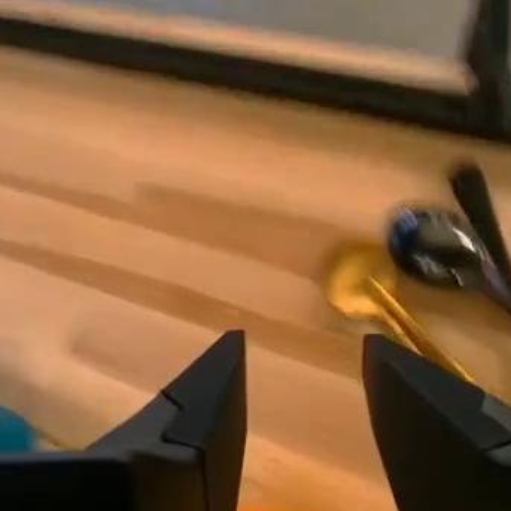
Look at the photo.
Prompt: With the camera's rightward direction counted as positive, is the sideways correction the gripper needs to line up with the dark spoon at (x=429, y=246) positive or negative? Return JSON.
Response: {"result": "positive"}

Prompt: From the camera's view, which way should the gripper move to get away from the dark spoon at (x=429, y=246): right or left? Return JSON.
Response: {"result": "left"}

